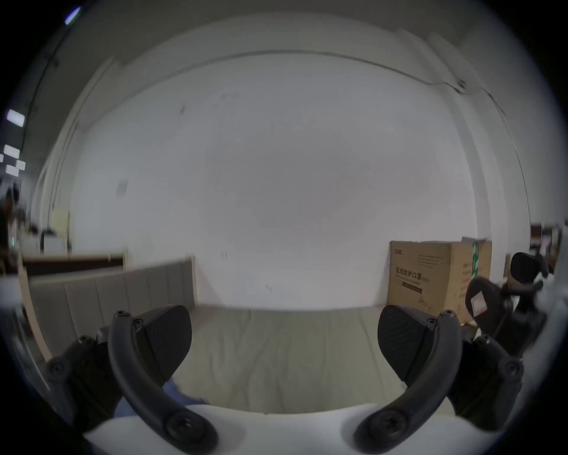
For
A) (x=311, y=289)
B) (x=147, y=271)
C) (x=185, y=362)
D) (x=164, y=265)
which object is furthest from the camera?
(x=311, y=289)

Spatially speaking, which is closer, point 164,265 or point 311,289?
point 164,265

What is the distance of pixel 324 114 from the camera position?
4.018 feet

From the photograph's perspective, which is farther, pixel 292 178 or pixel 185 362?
pixel 292 178

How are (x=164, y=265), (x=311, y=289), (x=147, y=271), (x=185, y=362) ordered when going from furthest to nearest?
1. (x=311, y=289)
2. (x=164, y=265)
3. (x=147, y=271)
4. (x=185, y=362)

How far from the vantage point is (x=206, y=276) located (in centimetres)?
117.4

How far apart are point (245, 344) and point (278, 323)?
0.287 m

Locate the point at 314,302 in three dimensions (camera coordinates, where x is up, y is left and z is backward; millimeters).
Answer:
(-536, -216, -1143)

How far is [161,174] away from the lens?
123.1 cm

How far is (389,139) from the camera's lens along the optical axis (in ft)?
3.907

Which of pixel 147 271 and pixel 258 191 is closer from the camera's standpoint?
pixel 147 271

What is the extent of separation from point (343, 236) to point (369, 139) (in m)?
0.868

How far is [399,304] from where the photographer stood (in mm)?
931

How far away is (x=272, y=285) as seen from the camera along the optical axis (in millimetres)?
1160

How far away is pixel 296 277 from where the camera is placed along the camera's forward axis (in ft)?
3.807

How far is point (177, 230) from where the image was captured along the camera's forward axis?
119.8 centimetres

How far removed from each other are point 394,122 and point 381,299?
5.315ft

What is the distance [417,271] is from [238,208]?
1.284 meters

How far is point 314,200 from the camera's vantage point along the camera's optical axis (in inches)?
46.85

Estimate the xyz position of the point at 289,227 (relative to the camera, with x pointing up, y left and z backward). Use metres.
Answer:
(0.007, -0.034, -1.183)

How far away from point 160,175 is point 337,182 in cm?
154.5

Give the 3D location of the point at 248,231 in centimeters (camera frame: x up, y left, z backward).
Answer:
(-2.0, 25.3, -118.7)

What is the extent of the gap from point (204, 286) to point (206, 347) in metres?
0.629
